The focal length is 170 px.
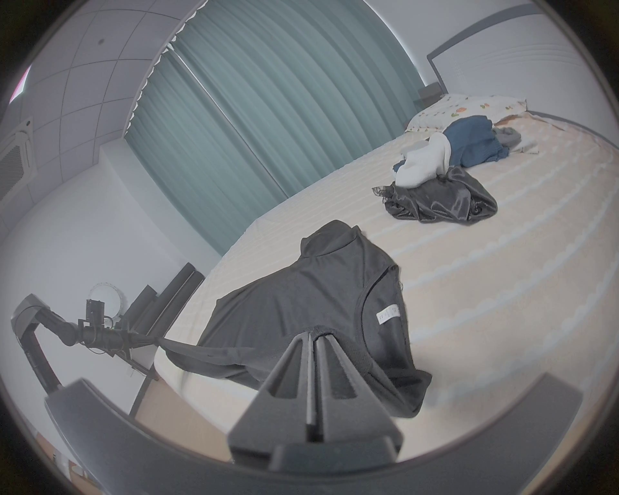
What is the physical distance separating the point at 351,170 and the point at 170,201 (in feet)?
8.62

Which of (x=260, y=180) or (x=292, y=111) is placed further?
(x=260, y=180)

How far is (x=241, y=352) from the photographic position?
271 mm

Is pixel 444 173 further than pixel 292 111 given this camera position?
No

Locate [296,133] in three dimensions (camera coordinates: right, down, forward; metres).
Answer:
(-0.116, -1.009, 1.303)

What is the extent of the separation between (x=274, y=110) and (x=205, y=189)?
1.30 metres

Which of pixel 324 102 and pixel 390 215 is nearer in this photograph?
pixel 390 215

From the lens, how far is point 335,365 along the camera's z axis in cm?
6.1

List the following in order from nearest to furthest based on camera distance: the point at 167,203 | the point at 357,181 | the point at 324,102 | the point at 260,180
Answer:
the point at 357,181 < the point at 324,102 < the point at 260,180 < the point at 167,203

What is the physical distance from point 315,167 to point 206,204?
1.55 meters

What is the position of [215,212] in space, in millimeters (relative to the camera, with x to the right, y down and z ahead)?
(-1271, -480, 2067)

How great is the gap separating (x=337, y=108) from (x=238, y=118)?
0.90 metres

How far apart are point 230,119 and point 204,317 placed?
169.2 centimetres

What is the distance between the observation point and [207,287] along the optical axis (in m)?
0.88

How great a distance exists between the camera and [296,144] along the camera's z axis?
1.37 meters

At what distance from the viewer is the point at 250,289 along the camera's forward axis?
50.6 cm

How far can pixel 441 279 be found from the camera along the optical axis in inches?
7.72

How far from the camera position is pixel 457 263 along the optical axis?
19.3 cm

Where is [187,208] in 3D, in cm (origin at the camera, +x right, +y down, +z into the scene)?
(-178.9, -56.7, 209.4)

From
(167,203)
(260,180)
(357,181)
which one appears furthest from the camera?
(167,203)

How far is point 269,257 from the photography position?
2.109 feet

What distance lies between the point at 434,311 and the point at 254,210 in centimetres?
201.8

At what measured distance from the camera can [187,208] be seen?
2088 mm
